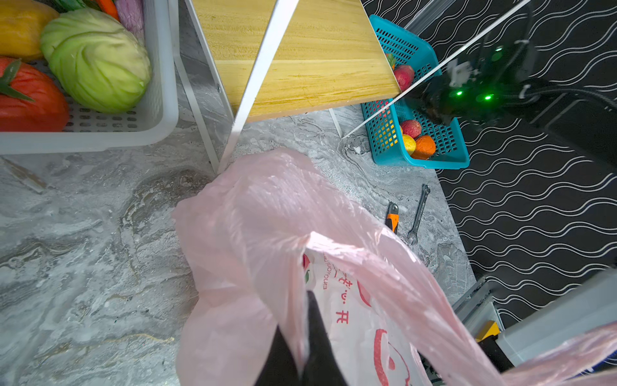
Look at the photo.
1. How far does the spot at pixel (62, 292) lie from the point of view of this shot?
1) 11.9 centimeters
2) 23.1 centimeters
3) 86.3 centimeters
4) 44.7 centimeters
2
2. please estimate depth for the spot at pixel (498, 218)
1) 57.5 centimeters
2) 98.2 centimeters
1
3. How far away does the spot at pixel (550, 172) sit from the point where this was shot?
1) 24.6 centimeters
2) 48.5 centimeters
2
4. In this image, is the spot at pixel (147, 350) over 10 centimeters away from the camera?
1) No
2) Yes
2
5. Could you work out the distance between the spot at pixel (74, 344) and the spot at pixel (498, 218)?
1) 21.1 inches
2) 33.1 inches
2
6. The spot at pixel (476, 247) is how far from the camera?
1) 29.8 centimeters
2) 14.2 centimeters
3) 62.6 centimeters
3
